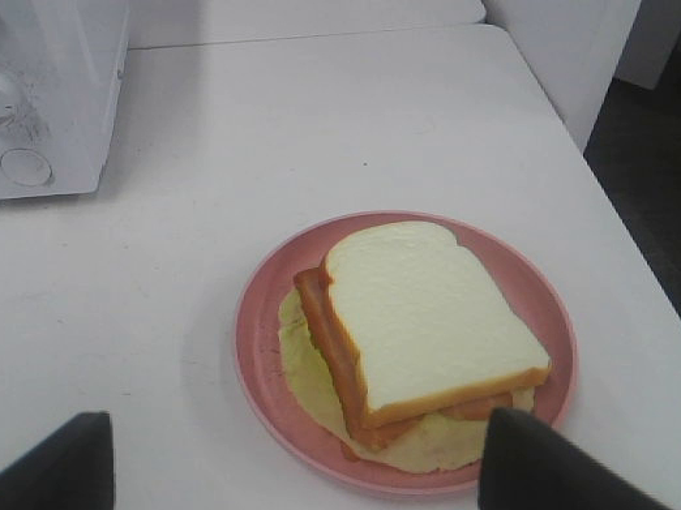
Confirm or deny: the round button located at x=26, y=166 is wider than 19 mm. Yes.
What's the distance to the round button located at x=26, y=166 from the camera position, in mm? About 490 mm.
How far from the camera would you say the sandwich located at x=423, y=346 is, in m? About 0.367 m.
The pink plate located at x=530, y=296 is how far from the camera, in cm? About 42.3 cm.
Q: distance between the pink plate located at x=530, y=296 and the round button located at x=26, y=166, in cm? About 37.2 cm.
